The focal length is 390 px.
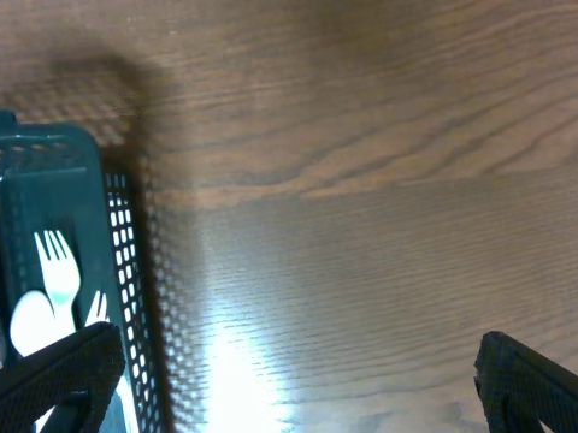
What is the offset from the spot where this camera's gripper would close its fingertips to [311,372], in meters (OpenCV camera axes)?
(0.016, 0.089, 0.215)

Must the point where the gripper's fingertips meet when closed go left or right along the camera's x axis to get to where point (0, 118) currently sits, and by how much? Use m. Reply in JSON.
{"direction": "left", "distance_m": 0.152}

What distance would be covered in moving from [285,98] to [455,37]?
5.42 inches

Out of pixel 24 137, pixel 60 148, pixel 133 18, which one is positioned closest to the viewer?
pixel 24 137

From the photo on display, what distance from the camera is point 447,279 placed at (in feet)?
1.005

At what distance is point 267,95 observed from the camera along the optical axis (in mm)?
294

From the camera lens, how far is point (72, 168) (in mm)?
289

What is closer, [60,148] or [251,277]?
[60,148]

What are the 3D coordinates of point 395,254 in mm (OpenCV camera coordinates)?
(83, 30, 304)

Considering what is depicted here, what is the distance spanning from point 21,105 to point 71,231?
0.331 feet

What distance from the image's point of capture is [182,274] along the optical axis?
30.2 centimetres

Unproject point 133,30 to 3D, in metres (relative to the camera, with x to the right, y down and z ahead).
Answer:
(-0.115, -0.138, 0.289)

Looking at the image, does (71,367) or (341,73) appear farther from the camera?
(341,73)

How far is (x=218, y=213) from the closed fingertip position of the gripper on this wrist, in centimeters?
21.5

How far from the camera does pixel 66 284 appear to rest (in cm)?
28.9

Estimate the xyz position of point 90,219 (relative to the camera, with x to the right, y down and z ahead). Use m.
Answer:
(-0.147, 0.002, 0.292)

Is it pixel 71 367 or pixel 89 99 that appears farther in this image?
pixel 89 99

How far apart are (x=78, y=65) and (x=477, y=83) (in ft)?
0.987

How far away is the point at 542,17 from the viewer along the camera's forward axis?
293 mm

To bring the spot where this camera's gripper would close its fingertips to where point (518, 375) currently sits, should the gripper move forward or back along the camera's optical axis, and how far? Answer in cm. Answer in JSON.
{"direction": "back", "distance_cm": 1.9}

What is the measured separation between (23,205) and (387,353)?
11.79 inches

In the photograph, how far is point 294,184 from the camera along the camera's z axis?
29.9cm

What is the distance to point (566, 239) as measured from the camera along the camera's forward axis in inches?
12.04

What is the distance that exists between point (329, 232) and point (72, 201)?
19.4 cm

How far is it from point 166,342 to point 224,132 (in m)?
0.168

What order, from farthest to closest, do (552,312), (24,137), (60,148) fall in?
(552,312), (60,148), (24,137)

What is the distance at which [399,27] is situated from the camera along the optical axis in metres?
0.292
